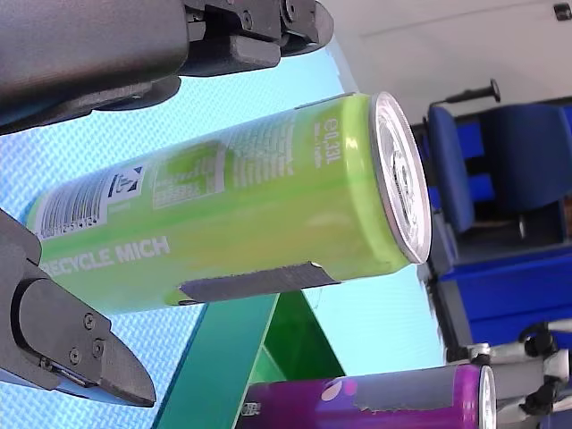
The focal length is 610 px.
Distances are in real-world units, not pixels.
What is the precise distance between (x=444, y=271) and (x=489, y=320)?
49.4 cm

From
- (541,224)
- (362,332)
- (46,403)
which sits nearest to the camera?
(46,403)

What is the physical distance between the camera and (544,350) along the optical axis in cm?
212.7

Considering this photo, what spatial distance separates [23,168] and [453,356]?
229.6cm

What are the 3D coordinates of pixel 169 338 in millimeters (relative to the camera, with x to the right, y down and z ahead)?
(-37, 46, 297)

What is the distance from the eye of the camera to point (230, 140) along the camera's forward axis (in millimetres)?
183

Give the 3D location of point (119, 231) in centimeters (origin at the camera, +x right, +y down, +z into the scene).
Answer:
(-4.1, -0.5, 19.5)

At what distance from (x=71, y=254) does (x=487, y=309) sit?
10.267 ft

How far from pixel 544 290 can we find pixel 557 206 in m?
0.479

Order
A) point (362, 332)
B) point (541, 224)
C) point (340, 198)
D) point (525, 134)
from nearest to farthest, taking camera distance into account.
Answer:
point (340, 198)
point (362, 332)
point (525, 134)
point (541, 224)

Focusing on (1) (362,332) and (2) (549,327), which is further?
(2) (549,327)

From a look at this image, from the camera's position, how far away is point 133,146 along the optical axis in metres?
0.297

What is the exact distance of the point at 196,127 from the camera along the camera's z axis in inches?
13.81

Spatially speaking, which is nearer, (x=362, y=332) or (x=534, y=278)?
(x=362, y=332)

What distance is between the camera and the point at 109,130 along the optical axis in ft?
0.922

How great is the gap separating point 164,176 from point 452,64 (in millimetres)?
2298

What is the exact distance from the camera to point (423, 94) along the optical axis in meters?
2.322

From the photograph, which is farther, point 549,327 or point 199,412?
point 549,327

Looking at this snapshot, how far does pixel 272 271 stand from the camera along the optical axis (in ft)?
0.589

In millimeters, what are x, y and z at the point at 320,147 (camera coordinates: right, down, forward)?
(21, -27, 162)

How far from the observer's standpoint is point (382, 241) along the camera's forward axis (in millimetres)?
162

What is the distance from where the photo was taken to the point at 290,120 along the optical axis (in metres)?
0.175

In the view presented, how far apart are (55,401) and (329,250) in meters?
0.130
